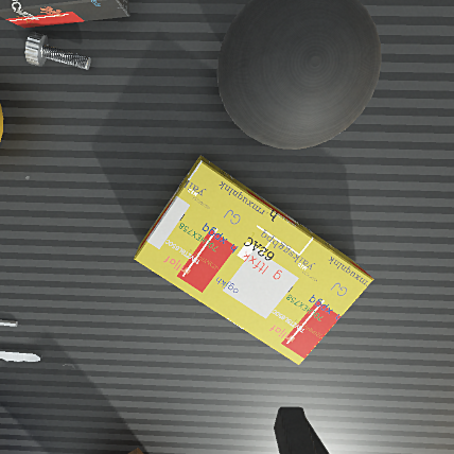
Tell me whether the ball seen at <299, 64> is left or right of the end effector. right
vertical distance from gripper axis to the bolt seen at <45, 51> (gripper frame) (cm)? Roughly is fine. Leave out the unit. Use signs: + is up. 7
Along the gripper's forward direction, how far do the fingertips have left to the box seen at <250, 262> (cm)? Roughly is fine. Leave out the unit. 10
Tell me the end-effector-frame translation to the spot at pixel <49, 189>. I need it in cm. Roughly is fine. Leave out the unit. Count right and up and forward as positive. -5, 0, 14
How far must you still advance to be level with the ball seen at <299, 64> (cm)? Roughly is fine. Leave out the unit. 9
